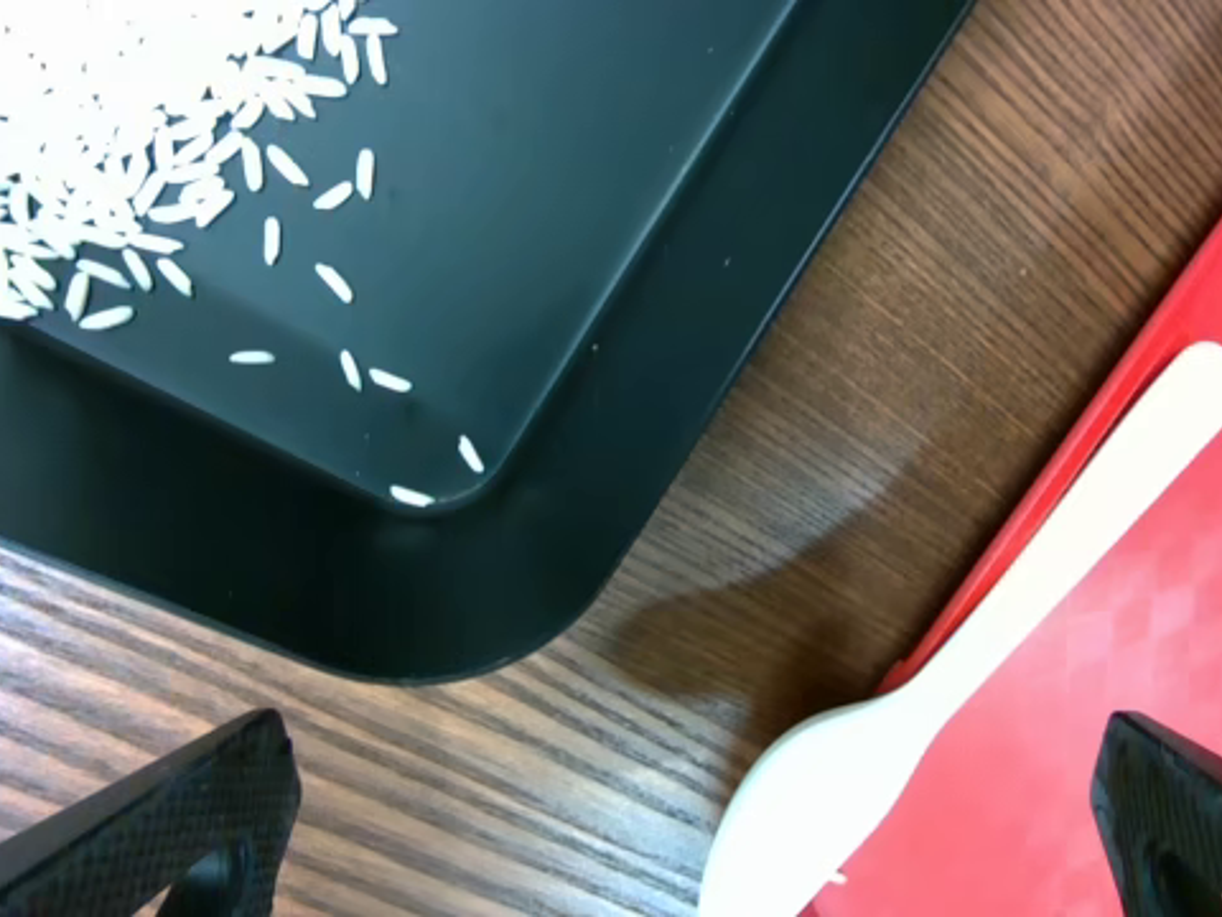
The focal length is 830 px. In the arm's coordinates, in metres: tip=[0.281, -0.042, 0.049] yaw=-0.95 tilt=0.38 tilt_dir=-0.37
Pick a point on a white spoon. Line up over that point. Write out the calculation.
White spoon: at (828, 778)
Going straight down, the gripper lands at: (590, 562)
Error right in the picture ≈ 0.037 m
Error up in the picture ≈ -0.035 m
Picture right, in the arm's axes = (cos(yaw), sin(yaw)) = (cos(-0.95), sin(-0.95)) = (0.582, -0.813)
Picture up, in the arm's axes = (-sin(yaw), cos(yaw)) = (0.813, 0.582)
Move = error right × picture right + error up × picture up = 0.037 × (0.582, -0.813) + (-0.035) × (0.813, 0.582) = (-0.007, -0.050) m
Target = tip + move = (0.281, -0.042) + (-0.007, -0.050) = (0.274, -0.092) m
Length of the move = √((-0.007)² + (-0.050)²) = 0.050 m
Lined up before the move (within 0.02 m)? 0.050 ≥ 0.02, so no
